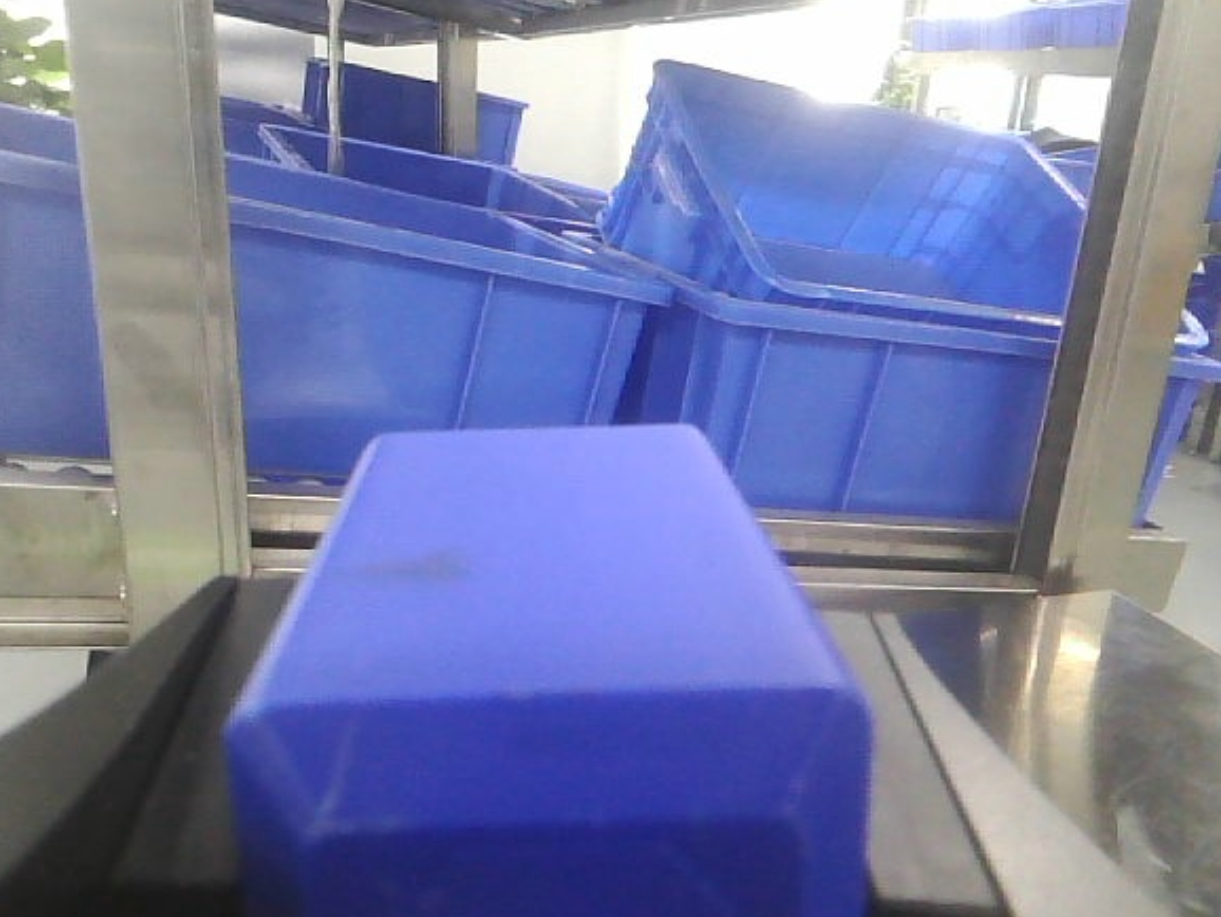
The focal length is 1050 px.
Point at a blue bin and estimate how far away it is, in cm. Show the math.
Location: (554, 723)
Edge pixels: (235, 712), (867, 712)
Apparent span = 867 - 235 = 632 px
Real span: about 4.1 cm
Distance = focal length * real span / apparent span = 1050 * 4.1 / 632 = 6.8 cm
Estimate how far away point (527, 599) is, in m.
0.082
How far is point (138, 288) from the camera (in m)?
0.511
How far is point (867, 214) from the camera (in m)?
1.064
